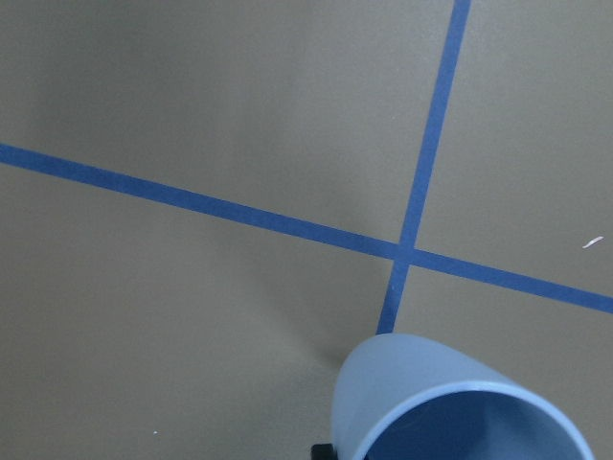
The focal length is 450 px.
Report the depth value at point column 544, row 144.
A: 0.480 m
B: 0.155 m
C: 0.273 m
C
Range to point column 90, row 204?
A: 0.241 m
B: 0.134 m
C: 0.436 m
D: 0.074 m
A
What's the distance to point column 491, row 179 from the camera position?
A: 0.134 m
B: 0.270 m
B
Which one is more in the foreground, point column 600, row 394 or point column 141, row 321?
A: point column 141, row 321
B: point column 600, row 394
A
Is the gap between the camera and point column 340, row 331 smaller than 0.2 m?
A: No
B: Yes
A
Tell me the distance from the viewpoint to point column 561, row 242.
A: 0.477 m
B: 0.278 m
B
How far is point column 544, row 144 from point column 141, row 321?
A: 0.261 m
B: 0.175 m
A
